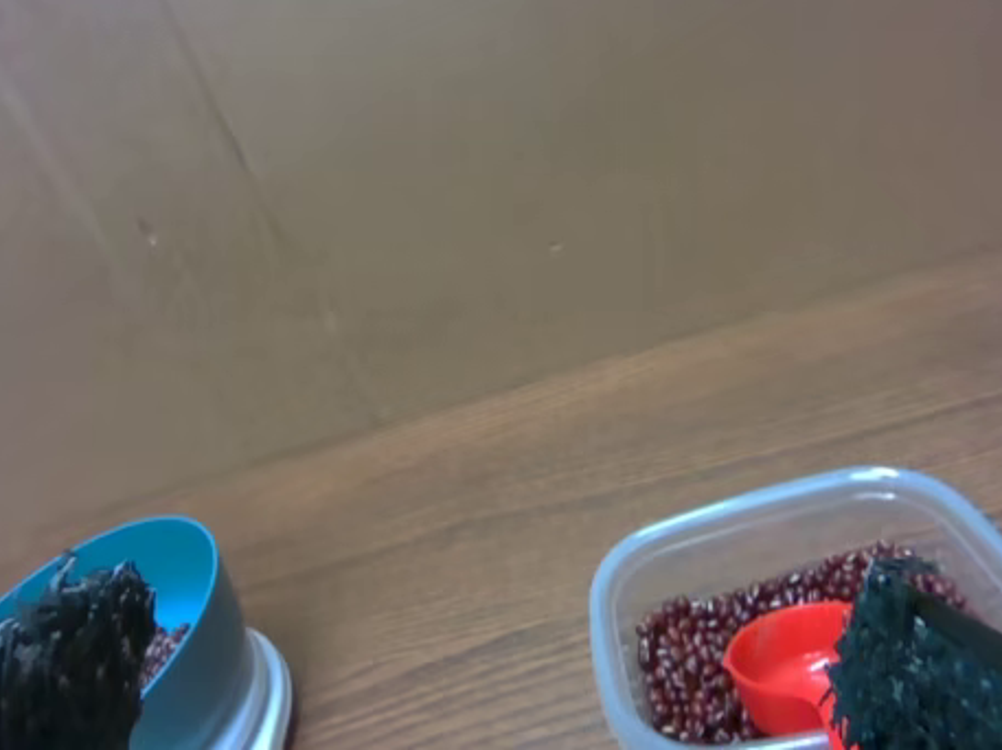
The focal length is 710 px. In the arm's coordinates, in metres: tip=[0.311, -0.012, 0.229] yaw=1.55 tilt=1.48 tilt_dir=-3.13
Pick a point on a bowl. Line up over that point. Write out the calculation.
Bowl: at (772, 529)
Going straight down, the gripper lands: below the image
Gap right in the image ≈ 0.062 m
Gap up in the image ≈ 0.172 m
Image right, in the arm's axes = (cos(yaw), sin(yaw)) = (cos(1.55), sin(1.55)) = (0.021, 1.000)
Image up, in the arm's axes = (-sin(yaw), cos(yaw)) = (-1.000, 0.021)
Move = gap right × image right + gap up × image up = 0.062 × (0.021, 1.000) + 0.172 × (-1.000, 0.021) = (-0.171, 0.066) m
New position = tip + move = (0.311, -0.012) + (-0.171, 0.066) = (0.140, 0.054) m
Length of the move = √((-0.171)² + 0.066²) = 0.183 m
Already lined up (within 0.02 m)? 0.183 ≥ 0.02, so no
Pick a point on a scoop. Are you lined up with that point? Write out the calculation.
Scoop: at (779, 654)
Going straight down, the gripper lands: below the image
Gap right in the image ≈ 0.048 m
Gap up in the image ≈ 0.128 m
Image right, in the arm's axes = (cos(yaw), sin(yaw)) = (cos(1.55), sin(1.55)) = (0.021, 1.000)
Image up, in the arm's axes = (-sin(yaw), cos(yaw)) = (-1.000, 0.021)
Move = gap right × image right + gap up × image up = 0.048 × (0.021, 1.000) + 0.128 × (-1.000, 0.021) = (-0.127, 0.051) m
New position = tip + move = (0.311, -0.012) + (-0.127, 0.051) = (0.184, 0.039) m
Length of the move = √((-0.127)² + 0.051²) = 0.137 m
Lined up (within 0.02 m)? 0.137 ≥ 0.02, so no
